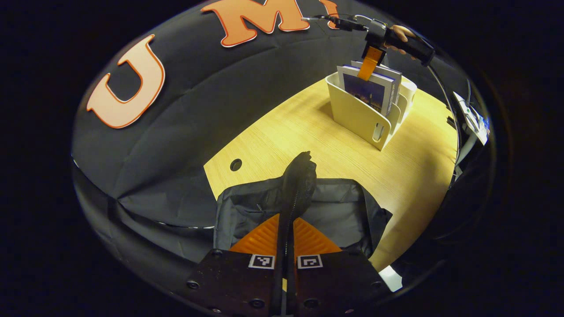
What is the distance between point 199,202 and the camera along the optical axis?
64.0 cm

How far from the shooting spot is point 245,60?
34.6 centimetres

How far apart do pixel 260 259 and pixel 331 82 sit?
499mm

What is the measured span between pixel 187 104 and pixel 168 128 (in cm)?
12.3

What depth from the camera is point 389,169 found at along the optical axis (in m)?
0.351

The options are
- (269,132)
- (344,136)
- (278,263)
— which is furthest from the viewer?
(269,132)

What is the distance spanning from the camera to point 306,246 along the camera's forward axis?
84 mm

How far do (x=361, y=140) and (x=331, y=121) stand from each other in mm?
147

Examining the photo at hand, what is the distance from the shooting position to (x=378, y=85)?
23.2 centimetres

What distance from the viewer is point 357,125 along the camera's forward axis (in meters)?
0.397

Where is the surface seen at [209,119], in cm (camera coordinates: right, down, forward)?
(-27.5, -18.9, 46.0)

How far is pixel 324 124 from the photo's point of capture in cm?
50.9

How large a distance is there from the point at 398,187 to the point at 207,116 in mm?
703

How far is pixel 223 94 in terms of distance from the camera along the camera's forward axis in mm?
416

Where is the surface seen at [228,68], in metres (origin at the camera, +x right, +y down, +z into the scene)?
(-0.176, -0.351, 0.340)

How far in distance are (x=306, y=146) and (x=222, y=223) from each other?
15.36 inches

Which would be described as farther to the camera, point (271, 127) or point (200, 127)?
point (271, 127)

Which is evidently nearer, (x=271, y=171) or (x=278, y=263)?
(x=278, y=263)

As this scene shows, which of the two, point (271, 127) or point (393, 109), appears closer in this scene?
point (393, 109)

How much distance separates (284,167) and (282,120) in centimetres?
25.3

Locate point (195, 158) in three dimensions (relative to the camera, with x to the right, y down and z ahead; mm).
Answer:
(-392, -22, 559)

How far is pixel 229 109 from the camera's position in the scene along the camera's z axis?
1.598 feet

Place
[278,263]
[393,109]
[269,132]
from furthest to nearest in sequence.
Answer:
[269,132] → [393,109] → [278,263]
